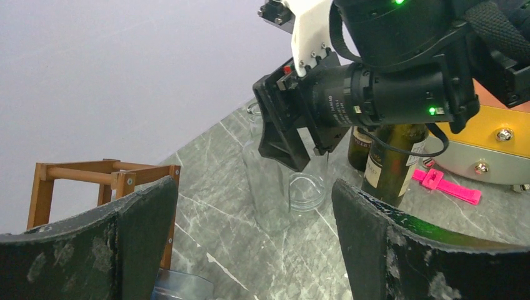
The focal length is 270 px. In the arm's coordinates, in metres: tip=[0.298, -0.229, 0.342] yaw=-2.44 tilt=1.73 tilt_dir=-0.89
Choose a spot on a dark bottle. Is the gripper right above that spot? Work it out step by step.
Dark bottle: pixel (390, 165)
Going straight down, the gripper lands: below the image
Error right in the image ≈ 0.182 m
Error up in the image ≈ 0.197 m
Image right, in the arm's axes = (cos(yaw), sin(yaw)) = (cos(-2.44), sin(-2.44)) = (-0.764, -0.645)
Image up, in the arm's axes = (-sin(yaw), cos(yaw)) = (0.645, -0.764)
Move = error right * image right + error up * image up = 0.182 * (-0.764, -0.645) + 0.197 * (0.645, -0.764) = (-0.012, -0.268) m
New position = tip + move = (0.298, -0.229) + (-0.012, -0.268) = (0.286, -0.497) m
Distance to move = sqrt((-0.012)^2 + (-0.268)^2) = 0.268 m
Lined up (within 0.02 m)? 0.268 >= 0.02, so no
